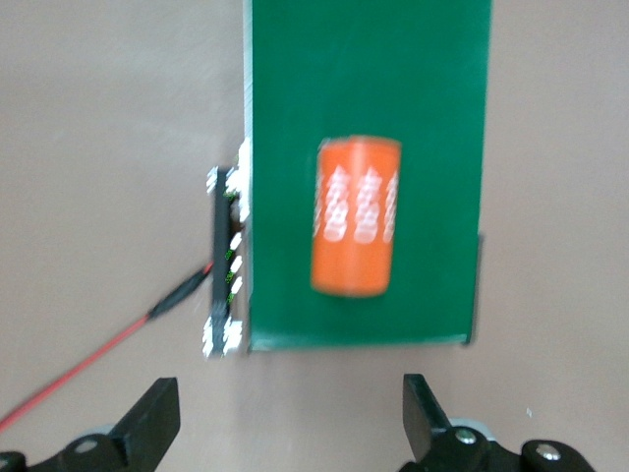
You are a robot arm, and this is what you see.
How deep is the orange cylinder at <355, 215> relative to the fingertips, in the gripper's pointing direction? Roughly is fine.
6 centimetres
Need the left-right offset of the orange cylinder at <355, 215> wrt the fingertips. Roughly is fine.
3 centimetres to the right
